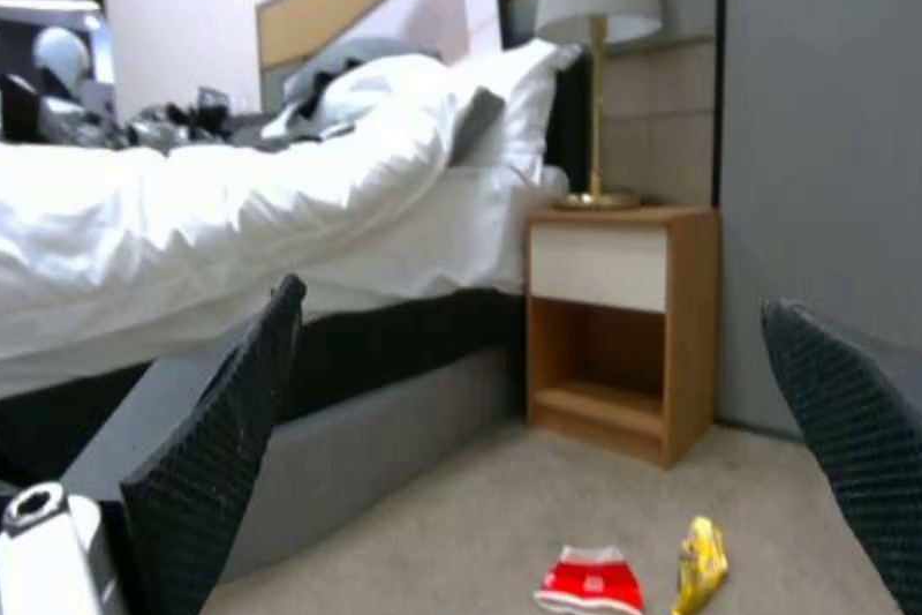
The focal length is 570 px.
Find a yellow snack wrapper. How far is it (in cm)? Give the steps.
Position in the image: (701, 549)
Edges: (695, 613), (710, 521)
Span in pixels = sqrt((710 - 695)^2 + (613 - 521)^2) = 93 px
Physical span ≈ 14.2 cm
Distance from the camera = focal length * physical span / span in pixels = 570 * 14.2 / 93 = 87.0 cm
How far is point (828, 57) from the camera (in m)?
1.185
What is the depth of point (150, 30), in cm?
332.2
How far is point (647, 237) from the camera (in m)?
1.157
